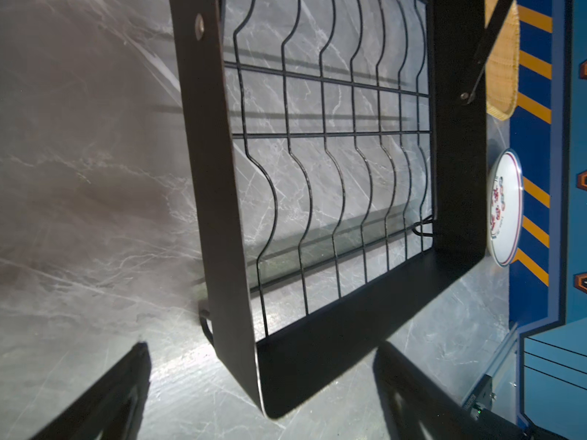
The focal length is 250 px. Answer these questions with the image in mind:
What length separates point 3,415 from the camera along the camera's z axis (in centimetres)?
10.0

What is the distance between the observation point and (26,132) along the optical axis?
0.325ft

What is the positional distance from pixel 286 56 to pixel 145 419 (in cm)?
24.6

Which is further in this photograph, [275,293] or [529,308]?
[529,308]

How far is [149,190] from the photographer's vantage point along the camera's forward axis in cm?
13.3

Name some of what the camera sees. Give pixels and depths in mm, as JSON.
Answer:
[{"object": "white printed plate", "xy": [505, 206], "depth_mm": 553}]

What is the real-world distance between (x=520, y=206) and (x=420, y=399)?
654 millimetres

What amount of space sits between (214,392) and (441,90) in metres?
0.34

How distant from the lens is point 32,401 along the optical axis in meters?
0.11

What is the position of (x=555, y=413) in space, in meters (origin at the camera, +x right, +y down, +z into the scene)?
(0.603, 0.421, 0.658)

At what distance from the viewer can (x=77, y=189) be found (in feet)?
0.37

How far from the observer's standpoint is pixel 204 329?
15.9cm

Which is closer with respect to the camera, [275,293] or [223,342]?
[223,342]

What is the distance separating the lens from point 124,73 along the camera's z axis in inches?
4.81

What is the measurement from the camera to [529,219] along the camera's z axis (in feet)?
2.05

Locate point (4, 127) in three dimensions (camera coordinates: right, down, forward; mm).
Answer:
(-129, -39, 95)

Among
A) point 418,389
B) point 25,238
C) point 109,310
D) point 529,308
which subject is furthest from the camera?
point 529,308

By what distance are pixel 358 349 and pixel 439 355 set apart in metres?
0.32
